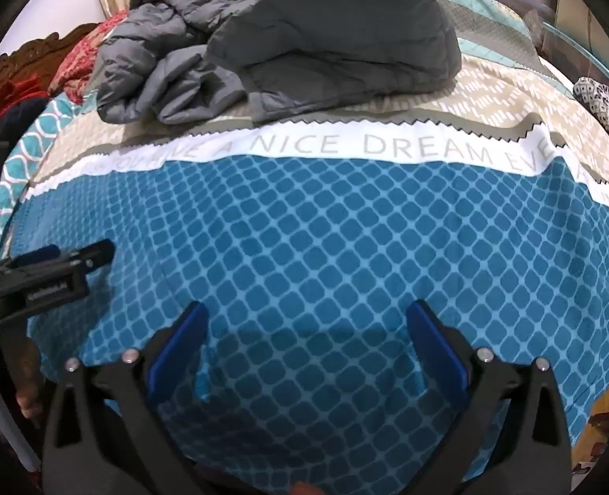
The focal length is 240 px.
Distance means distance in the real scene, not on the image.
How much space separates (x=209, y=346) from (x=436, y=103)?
0.984 feet

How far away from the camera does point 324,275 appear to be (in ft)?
0.449

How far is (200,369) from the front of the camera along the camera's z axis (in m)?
0.118

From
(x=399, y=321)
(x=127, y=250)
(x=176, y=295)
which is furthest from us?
(x=127, y=250)

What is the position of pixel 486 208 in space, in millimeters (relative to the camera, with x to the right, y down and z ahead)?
(131, -27, 137)

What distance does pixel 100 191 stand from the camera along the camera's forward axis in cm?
20.8

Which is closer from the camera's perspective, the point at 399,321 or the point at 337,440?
the point at 337,440

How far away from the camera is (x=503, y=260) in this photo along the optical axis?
12.0 centimetres

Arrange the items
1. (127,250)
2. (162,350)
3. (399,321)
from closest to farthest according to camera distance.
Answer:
(162,350) < (399,321) < (127,250)

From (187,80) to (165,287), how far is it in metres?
0.205

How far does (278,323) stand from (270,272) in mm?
30

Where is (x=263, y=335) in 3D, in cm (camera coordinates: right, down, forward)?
(-2.2, 4.8, 12.5)

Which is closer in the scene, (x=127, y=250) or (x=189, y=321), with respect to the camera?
(x=189, y=321)

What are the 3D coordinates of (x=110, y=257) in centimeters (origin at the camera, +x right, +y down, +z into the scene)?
(-16.3, 1.0, 15.5)

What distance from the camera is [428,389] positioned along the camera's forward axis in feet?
0.326

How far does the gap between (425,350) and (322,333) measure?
0.055 metres

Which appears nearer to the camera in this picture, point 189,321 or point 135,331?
point 189,321

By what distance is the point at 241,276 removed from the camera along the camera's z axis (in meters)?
0.142

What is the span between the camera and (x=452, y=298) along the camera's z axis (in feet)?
0.393

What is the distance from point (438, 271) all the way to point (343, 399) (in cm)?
9.0

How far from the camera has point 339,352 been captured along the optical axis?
0.117 metres

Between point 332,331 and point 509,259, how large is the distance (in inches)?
5.02

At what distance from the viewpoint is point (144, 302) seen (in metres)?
0.141
